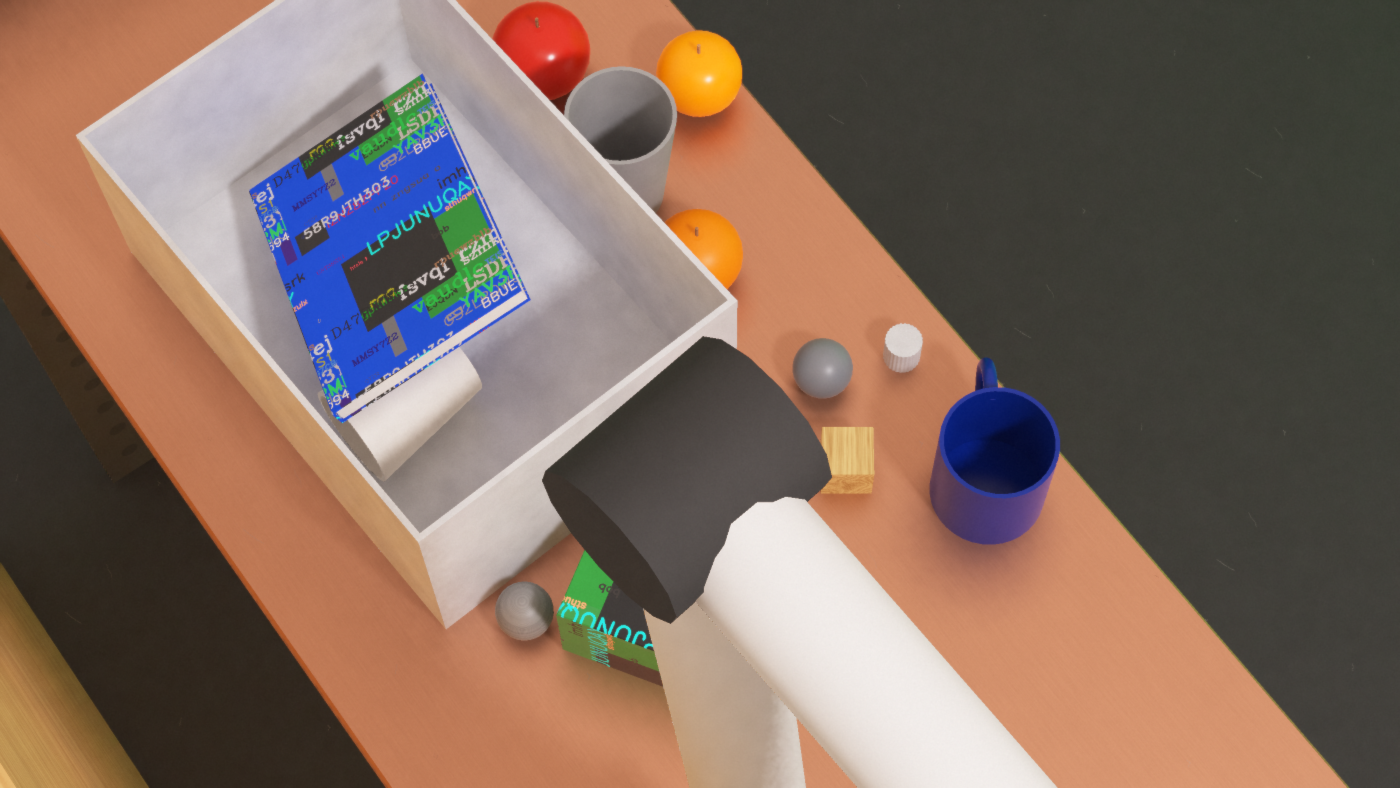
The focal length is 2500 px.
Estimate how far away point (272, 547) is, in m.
1.74
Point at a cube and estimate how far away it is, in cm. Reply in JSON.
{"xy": [849, 459], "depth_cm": 172.2}
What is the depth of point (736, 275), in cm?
178.6
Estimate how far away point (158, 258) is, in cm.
172.6
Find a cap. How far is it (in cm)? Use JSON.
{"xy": [902, 348], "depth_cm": 176.6}
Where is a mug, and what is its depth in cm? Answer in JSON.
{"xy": [993, 460], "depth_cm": 175.5}
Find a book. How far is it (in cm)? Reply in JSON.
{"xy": [386, 248], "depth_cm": 172.5}
